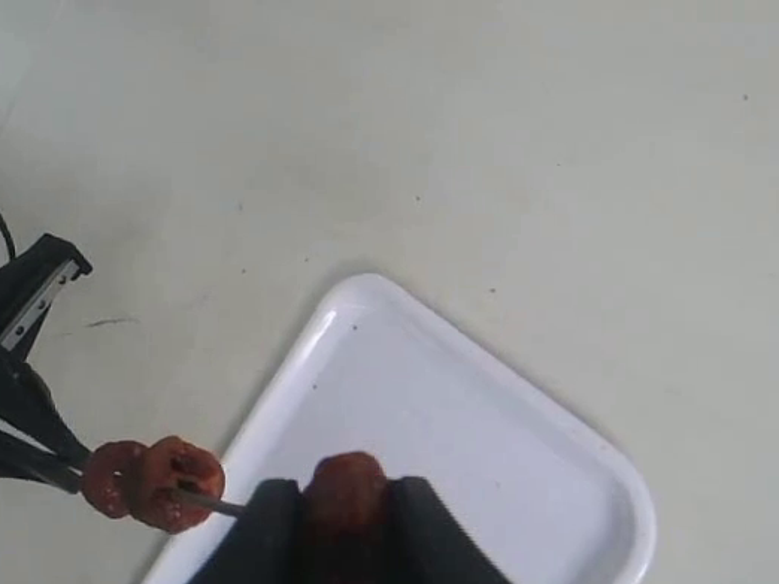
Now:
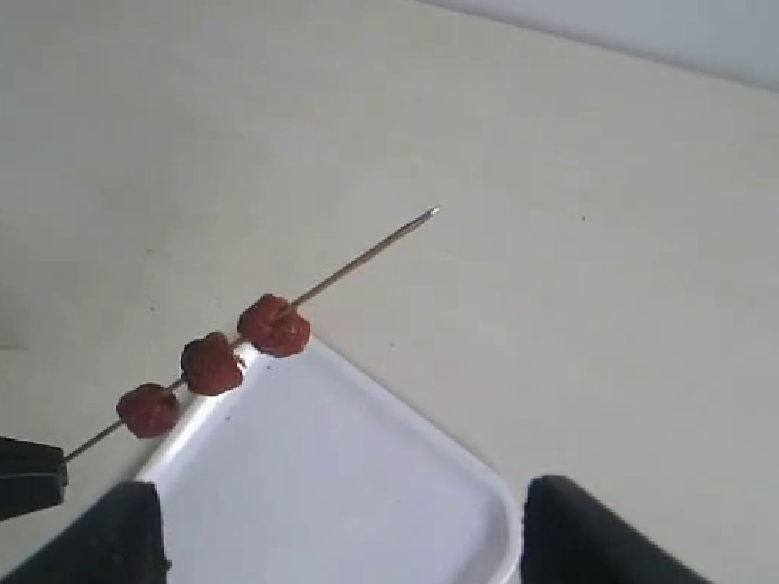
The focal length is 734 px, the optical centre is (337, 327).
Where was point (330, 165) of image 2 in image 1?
[423, 83]
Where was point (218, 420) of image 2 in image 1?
[306, 387]
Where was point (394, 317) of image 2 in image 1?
[496, 259]
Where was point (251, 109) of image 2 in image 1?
[339, 33]
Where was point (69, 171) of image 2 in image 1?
[170, 130]
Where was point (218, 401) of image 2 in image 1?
[305, 367]
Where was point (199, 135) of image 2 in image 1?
[287, 72]
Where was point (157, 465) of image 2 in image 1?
[246, 438]
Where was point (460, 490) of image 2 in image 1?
[574, 474]
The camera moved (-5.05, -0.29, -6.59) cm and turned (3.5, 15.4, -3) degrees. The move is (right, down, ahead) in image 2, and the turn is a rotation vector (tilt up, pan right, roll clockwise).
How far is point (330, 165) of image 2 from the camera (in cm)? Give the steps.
Same point in image 1: (423, 83)
Lens distortion: small
Without the rotation = (423, 83) rotated by (-3.5, -15.4, 3) degrees = (236, 131)
Shift in x = 236 - 330 = -94 px
Pixels from centre = 236 - 337 = -101 px
Depth = (focal length * move right - pixels from centre * move ahead) / shift = (734 * (-5.05) - (-101) * (-6.59)) / (-94) = (-3706.7 - 665.59) / (-94) = -4372.29 / (-94) = 46.5 cm
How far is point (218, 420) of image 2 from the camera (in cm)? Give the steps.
Same point in image 1: (306, 387)
Lens distortion: small
Without the rotation = (306, 387) rotated by (-3.5, -15.4, 3) degrees = (96, 430)
Shift in x = 96 - 218 = -122 px
Pixels from centre = 96 - 337 = -241 px
Depth = (focal length * move right - pixels from centre * move ahead) / shift = (734 * (-5.05) - (-241) * (-6.59)) / (-122) = (-3706.7 - 1588.19) / (-122) = -5294.89 / (-122) = 43.4 cm
